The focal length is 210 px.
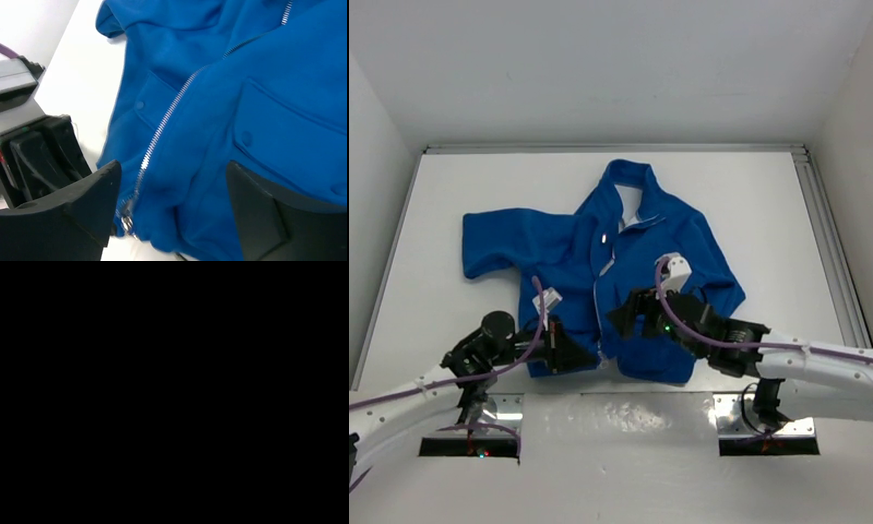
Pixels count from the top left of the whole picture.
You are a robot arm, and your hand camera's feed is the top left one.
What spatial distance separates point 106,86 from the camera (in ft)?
1.459

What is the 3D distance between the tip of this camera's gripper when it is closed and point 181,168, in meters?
0.076

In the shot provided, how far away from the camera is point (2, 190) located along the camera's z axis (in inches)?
7.62

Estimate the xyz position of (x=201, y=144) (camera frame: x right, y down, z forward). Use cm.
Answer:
(2.8, 1.3, 23.0)

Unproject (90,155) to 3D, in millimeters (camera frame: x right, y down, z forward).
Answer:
(-167, 47, 417)

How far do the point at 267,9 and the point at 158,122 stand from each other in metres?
0.208

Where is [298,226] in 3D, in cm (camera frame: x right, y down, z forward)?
(3.6, 2.8, 6.2)

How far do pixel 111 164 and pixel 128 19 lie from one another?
0.859ft

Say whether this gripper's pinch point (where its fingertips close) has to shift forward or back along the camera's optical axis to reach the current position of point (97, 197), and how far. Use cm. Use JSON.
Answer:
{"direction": "back", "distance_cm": 4.7}

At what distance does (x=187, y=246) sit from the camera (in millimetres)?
258

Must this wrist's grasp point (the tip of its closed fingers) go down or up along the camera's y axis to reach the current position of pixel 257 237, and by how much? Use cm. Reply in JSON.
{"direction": "down", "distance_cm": 2.3}

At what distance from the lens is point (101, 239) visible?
107 millimetres

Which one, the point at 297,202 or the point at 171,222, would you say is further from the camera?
the point at 171,222

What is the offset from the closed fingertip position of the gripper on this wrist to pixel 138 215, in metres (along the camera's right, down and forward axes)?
(-0.035, 0.059, 0.060)

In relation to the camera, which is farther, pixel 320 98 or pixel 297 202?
pixel 320 98

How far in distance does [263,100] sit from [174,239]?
0.599ft

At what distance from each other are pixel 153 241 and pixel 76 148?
12.6 centimetres

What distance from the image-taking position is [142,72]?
33.9 centimetres

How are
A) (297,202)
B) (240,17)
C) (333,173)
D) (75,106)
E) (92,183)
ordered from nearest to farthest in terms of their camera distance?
(297,202), (92,183), (333,173), (240,17), (75,106)

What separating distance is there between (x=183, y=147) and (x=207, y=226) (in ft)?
0.319

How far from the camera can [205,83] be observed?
22.7cm

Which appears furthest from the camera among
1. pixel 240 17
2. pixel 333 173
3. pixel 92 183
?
pixel 240 17

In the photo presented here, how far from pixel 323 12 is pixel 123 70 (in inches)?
11.16

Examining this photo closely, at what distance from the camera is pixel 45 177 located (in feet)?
0.609

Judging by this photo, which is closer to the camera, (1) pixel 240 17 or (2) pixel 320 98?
(2) pixel 320 98

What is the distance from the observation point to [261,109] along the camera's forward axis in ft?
0.759

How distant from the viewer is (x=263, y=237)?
8.7cm
